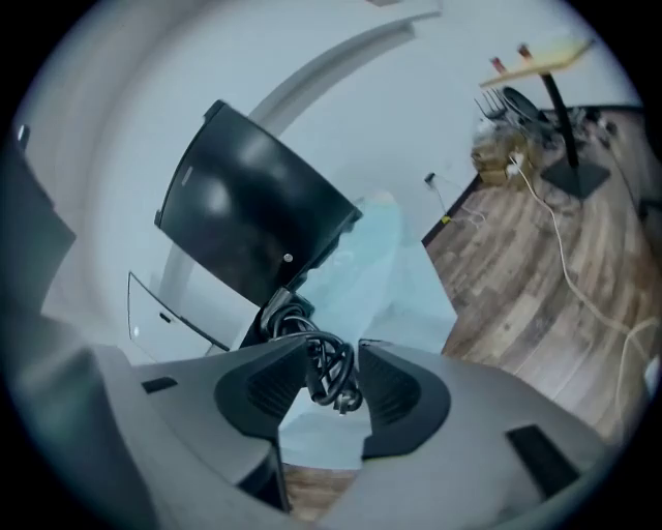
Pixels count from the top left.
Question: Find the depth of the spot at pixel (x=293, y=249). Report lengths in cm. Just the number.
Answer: 37.8

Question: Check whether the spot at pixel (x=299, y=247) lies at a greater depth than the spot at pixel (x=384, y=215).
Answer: Yes.

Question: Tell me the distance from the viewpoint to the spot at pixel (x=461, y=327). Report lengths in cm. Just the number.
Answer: 60.9

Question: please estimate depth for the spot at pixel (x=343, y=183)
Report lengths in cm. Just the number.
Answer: 90.1

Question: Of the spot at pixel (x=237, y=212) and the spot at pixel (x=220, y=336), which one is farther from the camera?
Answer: spot at pixel (x=220, y=336)

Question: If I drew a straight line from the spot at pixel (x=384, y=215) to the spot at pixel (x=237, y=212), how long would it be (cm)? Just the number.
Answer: 33.1

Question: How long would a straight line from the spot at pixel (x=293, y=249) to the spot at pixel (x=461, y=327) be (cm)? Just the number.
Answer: 84.7

